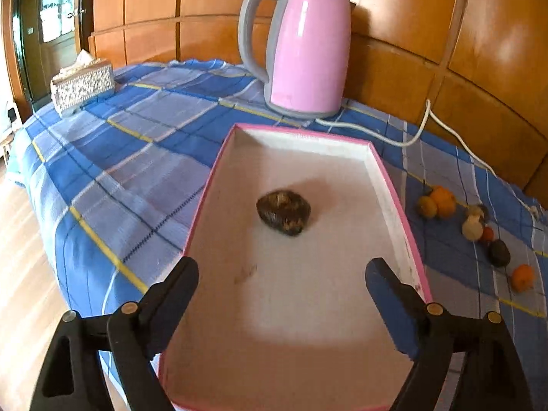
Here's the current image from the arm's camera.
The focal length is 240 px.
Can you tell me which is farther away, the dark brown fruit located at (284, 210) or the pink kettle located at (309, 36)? The pink kettle
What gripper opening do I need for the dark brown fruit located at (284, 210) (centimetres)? Approx. 4.9 centimetres
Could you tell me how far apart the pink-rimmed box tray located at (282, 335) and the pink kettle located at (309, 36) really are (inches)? Approx. 14.7 inches
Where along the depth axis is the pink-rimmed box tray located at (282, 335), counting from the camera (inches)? Approx. 5.8 inches
